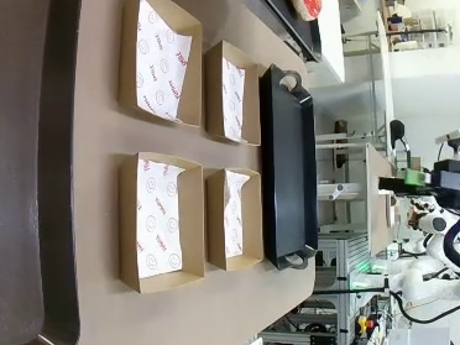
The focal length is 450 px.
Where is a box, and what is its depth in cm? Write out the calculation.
Position in the image: (189, 179)
Endpoints: (162, 155), (162, 289)
Span in the image = 289 - 155 = 134 px
True span ≈ 15.7 cm
Depth = focal length · true span / span in the image = 450 · 15.7 / 134 = 52.7 cm
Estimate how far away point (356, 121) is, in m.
4.546
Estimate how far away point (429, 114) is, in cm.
454.2
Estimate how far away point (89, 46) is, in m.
0.401
